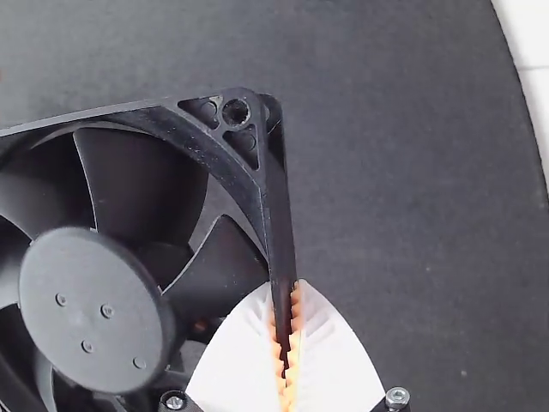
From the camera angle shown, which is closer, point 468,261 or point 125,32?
point 468,261

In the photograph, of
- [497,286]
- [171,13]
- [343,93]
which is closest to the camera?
[497,286]

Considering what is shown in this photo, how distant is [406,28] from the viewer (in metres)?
0.32

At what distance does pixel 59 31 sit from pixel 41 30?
38mm

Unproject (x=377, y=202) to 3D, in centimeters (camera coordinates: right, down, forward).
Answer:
(6.6, -0.9, 31.7)

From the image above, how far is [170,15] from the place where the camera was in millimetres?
377

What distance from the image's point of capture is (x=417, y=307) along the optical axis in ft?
1.00

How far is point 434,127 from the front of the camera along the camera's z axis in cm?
30.7

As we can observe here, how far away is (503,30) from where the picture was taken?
11.61 inches

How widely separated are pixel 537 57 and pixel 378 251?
0.19 m

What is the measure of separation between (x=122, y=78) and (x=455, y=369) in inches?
14.30

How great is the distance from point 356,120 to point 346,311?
0.13 metres

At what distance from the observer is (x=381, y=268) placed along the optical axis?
314mm

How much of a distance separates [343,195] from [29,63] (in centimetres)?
38.1

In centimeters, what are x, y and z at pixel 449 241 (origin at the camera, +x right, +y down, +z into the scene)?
(11.2, 1.7, 29.9)

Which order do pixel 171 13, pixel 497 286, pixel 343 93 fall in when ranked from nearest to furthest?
pixel 497 286, pixel 343 93, pixel 171 13

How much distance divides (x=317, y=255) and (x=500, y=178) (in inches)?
5.52

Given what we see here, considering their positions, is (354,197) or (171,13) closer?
(354,197)

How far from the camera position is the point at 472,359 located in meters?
0.29

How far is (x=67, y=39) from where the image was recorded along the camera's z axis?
1.370 ft

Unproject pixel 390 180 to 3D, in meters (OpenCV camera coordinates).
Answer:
(0.075, -0.024, 0.315)

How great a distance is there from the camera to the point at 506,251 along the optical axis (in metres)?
0.29
